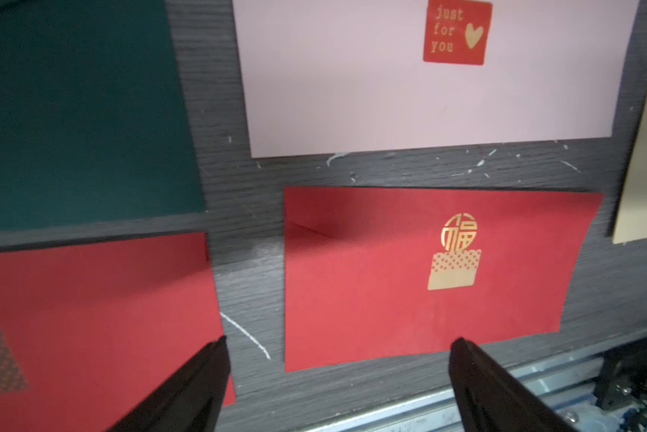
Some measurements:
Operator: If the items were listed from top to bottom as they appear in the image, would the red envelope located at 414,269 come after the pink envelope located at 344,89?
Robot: Yes
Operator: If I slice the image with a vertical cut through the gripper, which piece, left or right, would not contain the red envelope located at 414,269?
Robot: Left
